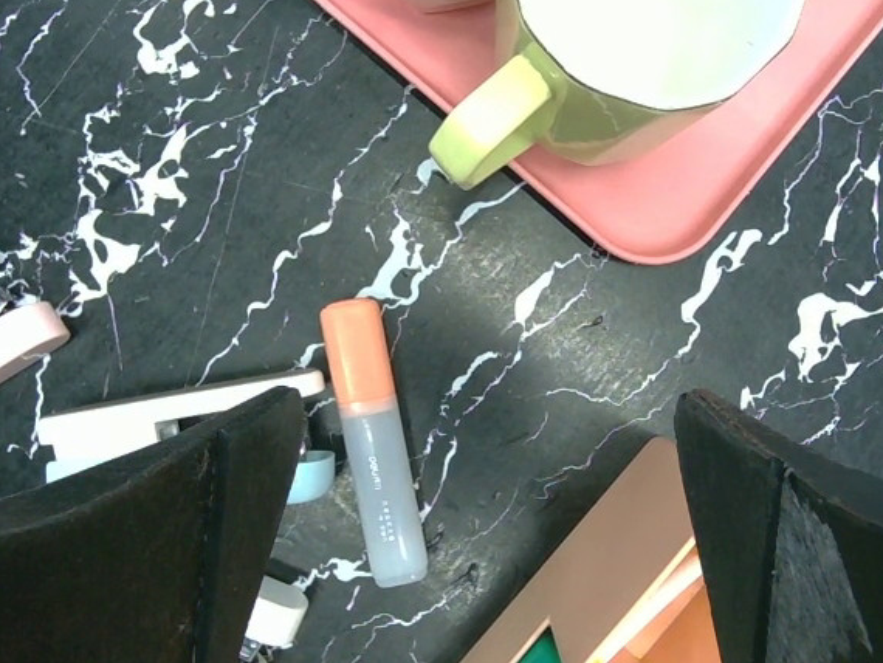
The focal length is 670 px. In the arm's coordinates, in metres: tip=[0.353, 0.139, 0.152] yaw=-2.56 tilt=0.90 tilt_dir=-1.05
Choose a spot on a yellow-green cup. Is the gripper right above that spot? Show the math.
Yellow-green cup: at (640, 25)
Spot straight below the gripper: (473, 371)
Error right in the picture ≈ 0.042 m
Error up in the picture ≈ 0.096 m
Picture right, in the arm's axes = (cos(yaw), sin(yaw)) = (cos(-2.56), sin(-2.56)) = (-0.836, -0.549)
Picture up, in the arm's axes = (-sin(yaw), cos(yaw)) = (0.549, -0.836)
Move = error right × picture right + error up × picture up = 0.042 × (-0.836, -0.549) + 0.096 × (0.549, -0.836) = (0.018, -0.103) m
Goal = tip + move = (0.353, 0.139) + (0.018, -0.103) = (0.371, 0.036) m
Distance to move = √(0.018² + (-0.103)²) = 0.105 m
Lined up (within 0.02 m)? 0.105 ≥ 0.02, so no
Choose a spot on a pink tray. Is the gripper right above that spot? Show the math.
Pink tray: at (652, 203)
Spot straight below the gripper: (473, 371)
Error right in the picture ≈ 0.076 m
Error up in the picture ≈ 0.072 m
Picture right, in the arm's axes = (cos(yaw), sin(yaw)) = (cos(-2.56), sin(-2.56)) = (-0.836, -0.549)
Picture up, in the arm's axes = (-sin(yaw), cos(yaw)) = (0.549, -0.836)
Move = error right × picture right + error up × picture up = 0.076 × (-0.836, -0.549) + 0.072 × (0.549, -0.836) = (-0.024, -0.102) m
Goal = tip + move = (0.353, 0.139) + (-0.024, -0.102) = (0.329, 0.037) m
Distance to move = √((-0.024)² + (-0.102)²) = 0.105 m
Lined up (within 0.02 m)? 0.105 ≥ 0.02, so no
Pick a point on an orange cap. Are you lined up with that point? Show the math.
Orange cap: at (352, 316)
Spot straight below the gripper: (473, 371)
Error right in the picture ≈ -0.049 m
Error up in the picture ≈ 0.022 m
Picture right, in the arm's axes = (cos(yaw), sin(yaw)) = (cos(-2.56), sin(-2.56)) = (-0.836, -0.549)
Picture up, in the arm's axes = (-sin(yaw), cos(yaw)) = (0.549, -0.836)
Move = error right × picture right + error up × picture up = -0.049 × (-0.836, -0.549) + 0.022 × (0.549, -0.836) = (0.053, 0.009) m
Goal = tip + move = (0.353, 0.139) + (0.053, 0.009) = (0.406, 0.148) m
Distance to move = √(0.053² + 0.009²) = 0.054 m
Lined up (within 0.02 m)? 0.054 ≥ 0.02, so no
